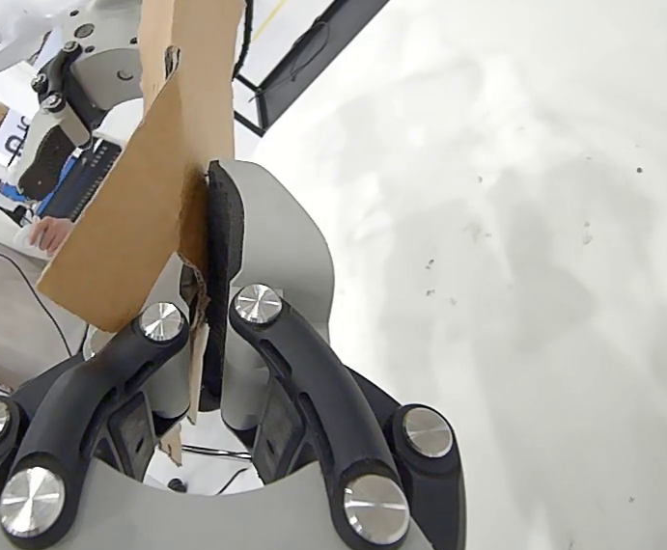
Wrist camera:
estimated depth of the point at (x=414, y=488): 3.0 in
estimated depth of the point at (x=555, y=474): 9.4 in
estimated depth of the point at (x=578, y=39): 12.6 in
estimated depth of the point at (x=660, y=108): 10.4 in
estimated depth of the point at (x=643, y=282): 9.6 in
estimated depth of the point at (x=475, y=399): 11.0 in
